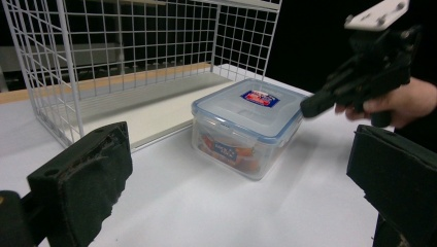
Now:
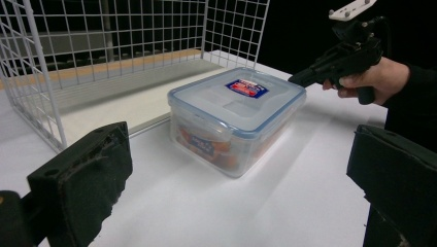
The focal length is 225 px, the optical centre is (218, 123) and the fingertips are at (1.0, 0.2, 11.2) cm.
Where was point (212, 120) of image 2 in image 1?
[237, 128]
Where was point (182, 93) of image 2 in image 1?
[204, 103]
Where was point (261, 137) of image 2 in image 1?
[281, 142]
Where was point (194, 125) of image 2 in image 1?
[218, 132]
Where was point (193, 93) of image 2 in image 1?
[213, 103]
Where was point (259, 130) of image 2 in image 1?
[279, 135]
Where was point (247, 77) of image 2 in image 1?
[257, 88]
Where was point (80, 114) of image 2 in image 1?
[98, 124]
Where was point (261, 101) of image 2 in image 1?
[275, 110]
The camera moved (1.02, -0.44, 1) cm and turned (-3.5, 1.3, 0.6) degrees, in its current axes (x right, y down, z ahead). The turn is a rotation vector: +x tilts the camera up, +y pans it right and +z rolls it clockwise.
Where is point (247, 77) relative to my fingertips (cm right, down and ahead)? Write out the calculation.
Same point in image 1: (257, 88)
Lens distortion: small
Corrected for the turn = (257, 88) rotated by (3.5, -1.3, -0.6) degrees = (252, 74)
Parallax in x = 252 - 247 = 5 px, too small to triangulate
Depth by eye ~ 34.3 cm
Right of the camera = (x - centre x) * depth / focal length = (247 - 218) * 34.3 / 225 = 4.4 cm
Down from the camera = (y - centre y) * depth / focal length = (77 - 123) * 34.3 / 225 = -7.0 cm
Offset = (right, down, depth) - fingertips = (4.4, -7.0, 34.3) - (1.0, 0.2, 11.2) = (3.4, -7.2, 23.1) cm
Would the fingertips close on that exact spot? no
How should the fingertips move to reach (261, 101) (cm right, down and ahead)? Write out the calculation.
Same point in image 1: (275, 110)
Lens distortion: small
Corrected for the turn = (275, 110) rotated by (3.5, -1.3, -0.6) degrees = (270, 96)
Parallax in x = 270 - 261 = 9 px, too small to triangulate
Depth by eye ~ 28.4 cm
Right of the camera = (x - centre x) * depth / focal length = (261 - 218) * 28.4 / 225 = 5.4 cm
Down from the camera = (y - centre y) * depth / focal length = (101 - 123) * 28.4 / 225 = -2.8 cm
Offset = (right, down, depth) - fingertips = (5.4, -2.8, 28.4) - (1.0, 0.2, 11.2) = (4.4, -3.0, 17.2) cm
Would the fingertips close on that exact spot? no
